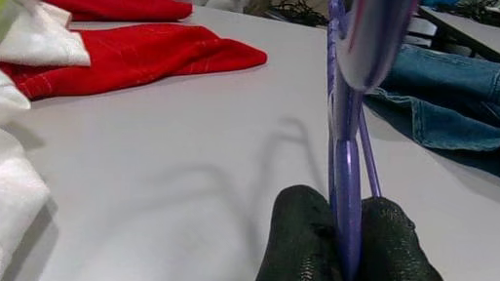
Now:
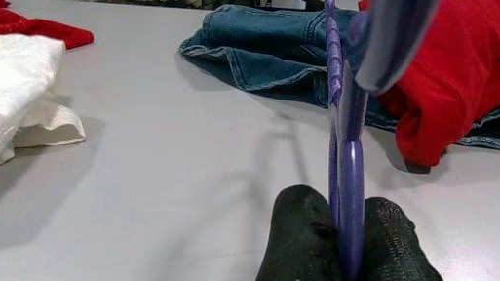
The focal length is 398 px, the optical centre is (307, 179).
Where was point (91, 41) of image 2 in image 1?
[264, 62]
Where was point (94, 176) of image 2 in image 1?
hidden
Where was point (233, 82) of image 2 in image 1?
[410, 133]
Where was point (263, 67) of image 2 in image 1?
[444, 123]
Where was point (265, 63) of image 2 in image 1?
[446, 119]
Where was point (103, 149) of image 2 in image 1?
hidden
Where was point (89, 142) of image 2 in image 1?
hidden
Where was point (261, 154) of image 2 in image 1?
[460, 239]
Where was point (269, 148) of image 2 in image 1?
[467, 232]
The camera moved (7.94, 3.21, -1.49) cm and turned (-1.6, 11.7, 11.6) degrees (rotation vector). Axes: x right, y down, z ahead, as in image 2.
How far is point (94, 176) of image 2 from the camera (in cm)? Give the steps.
In image 1: hidden, so can't triangulate
Estimated depth ≈ 22.7 cm
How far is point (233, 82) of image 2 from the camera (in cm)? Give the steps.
In image 1: (410, 133)
Lens distortion: small
With the camera's turn undone = (410, 133) rotated by (1.6, -11.7, -11.6) degrees = (315, 112)
Parallax in x = 315 - 233 = 82 px
Pixels from centre = 315 - 307 = 8 px
Depth = (focal length * move right - pixels from centre * move ahead) / parallax = (398 * 7.94 - 8 * (-1.49)) / 82 = (3160.12 - (-11.92)) / 82 = 3172.04 / 82 = 38.7 cm
